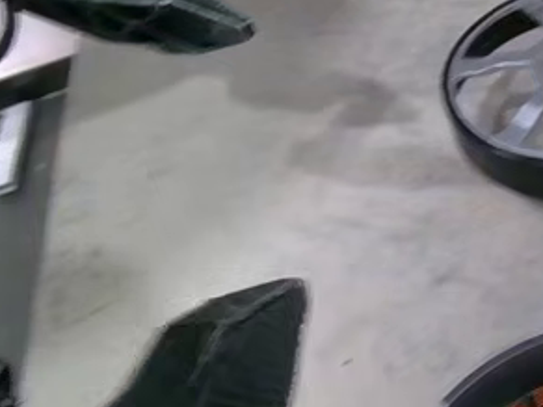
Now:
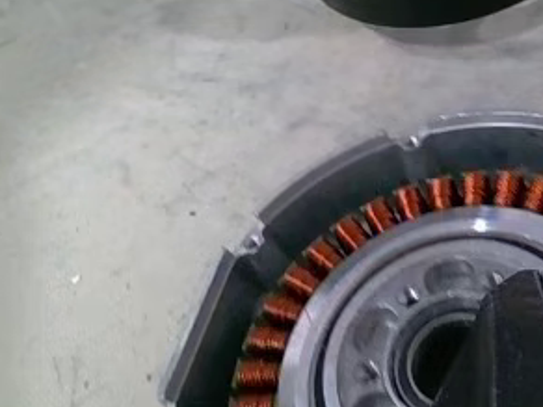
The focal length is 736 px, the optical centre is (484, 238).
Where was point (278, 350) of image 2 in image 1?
out of view
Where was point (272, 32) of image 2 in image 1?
[414, 183]
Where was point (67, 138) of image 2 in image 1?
[224, 273]
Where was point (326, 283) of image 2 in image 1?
out of view
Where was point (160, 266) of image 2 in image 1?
out of view
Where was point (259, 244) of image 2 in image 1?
out of view
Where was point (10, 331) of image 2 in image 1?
out of view
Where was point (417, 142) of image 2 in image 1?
out of view
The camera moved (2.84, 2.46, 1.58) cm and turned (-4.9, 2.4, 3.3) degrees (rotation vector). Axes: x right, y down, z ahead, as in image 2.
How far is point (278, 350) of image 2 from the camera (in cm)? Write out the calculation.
In image 1: out of view, so can't triangulate
Depth ≈ 12.7 cm
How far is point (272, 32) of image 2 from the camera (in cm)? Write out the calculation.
In image 1: (414, 183)
Lens distortion: small
Without the rotation = (414, 183) rotated by (4.9, -2.4, -3.3) degrees = (377, 124)
Shift in x = 377 - 272 = 105 px
Pixels from centre = 377 - 484 = -107 px
Depth = (focal length · move right - pixels from centre · move ahead) / shift = (736 · 2.84 - (-107) · 1.58) / 105 = (2090.24 - (-169.06)) / 105 = 2259.3 / 105 = 21.5 cm
